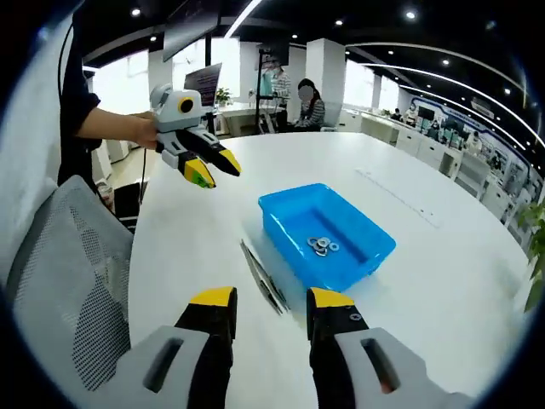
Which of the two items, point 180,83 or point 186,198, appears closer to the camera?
point 186,198

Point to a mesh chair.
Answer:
(64,282)

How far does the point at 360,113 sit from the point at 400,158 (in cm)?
268.2

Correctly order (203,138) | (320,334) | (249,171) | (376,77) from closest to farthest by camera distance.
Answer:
(320,334), (203,138), (249,171), (376,77)

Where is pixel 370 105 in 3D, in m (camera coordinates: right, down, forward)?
(3.162, -3.391, 4.581)

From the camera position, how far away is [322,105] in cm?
187.7

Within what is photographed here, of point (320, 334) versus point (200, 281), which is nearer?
point (320, 334)

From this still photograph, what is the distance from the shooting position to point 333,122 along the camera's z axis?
2233 mm

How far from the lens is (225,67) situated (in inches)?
123.53

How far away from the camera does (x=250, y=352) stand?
134mm

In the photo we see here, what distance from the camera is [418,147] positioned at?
1.72 metres

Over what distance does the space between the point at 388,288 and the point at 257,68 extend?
7.248ft

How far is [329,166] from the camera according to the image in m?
0.50

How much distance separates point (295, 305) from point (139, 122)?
0.37m

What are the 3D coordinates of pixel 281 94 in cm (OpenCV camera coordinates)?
(8.5, -129.5, 174.4)

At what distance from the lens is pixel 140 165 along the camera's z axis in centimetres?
241.9

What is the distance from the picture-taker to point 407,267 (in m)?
0.21

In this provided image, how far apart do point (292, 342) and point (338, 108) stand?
267.6 cm
